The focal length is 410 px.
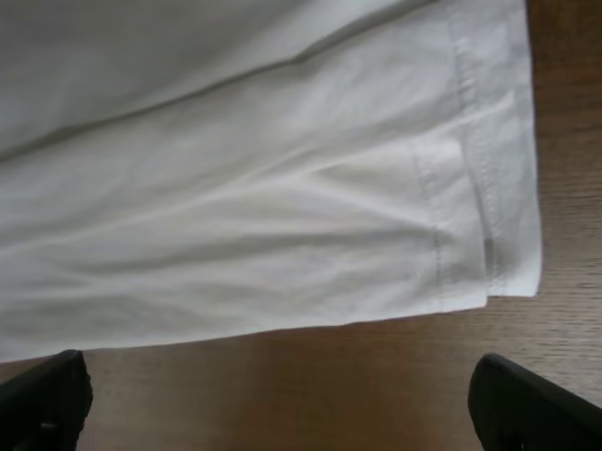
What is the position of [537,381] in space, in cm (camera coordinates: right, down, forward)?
(4.5, 3.0, 7.9)

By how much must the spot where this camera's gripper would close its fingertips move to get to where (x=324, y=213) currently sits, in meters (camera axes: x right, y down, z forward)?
(0.017, -0.041, 0.111)

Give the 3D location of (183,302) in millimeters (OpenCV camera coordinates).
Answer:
(-69, 45, 235)

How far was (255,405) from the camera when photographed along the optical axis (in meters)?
0.25

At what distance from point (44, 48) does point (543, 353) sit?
0.992 ft

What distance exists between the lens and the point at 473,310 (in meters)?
0.21

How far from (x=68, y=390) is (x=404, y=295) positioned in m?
0.16

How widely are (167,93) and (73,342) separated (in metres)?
0.17

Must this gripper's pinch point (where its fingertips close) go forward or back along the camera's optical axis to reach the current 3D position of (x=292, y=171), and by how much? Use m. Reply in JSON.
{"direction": "forward", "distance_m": 0.108}

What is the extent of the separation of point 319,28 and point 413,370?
181mm

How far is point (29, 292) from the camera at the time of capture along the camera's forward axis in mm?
252

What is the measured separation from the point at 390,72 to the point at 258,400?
19.9cm

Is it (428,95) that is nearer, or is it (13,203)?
(428,95)

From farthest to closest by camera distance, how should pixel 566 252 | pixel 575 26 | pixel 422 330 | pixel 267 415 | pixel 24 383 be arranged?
pixel 267 415
pixel 422 330
pixel 566 252
pixel 575 26
pixel 24 383

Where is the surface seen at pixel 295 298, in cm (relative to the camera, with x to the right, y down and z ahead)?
(-0.3, 4.0, 22.3)

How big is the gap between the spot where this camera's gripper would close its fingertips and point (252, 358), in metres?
0.15

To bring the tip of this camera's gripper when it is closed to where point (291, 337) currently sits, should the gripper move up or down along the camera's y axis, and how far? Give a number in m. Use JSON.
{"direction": "down", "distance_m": 0.029}

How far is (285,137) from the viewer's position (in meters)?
0.20

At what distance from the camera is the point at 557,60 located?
173 mm

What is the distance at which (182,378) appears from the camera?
0.25m

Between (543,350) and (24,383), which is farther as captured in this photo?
(543,350)

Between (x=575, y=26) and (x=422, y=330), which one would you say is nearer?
(x=575, y=26)

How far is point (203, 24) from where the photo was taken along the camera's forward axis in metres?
0.19

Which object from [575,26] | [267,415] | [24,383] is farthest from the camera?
[267,415]

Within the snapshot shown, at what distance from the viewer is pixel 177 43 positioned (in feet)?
0.64

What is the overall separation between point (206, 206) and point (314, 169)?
61 mm

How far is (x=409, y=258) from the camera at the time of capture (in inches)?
8.12
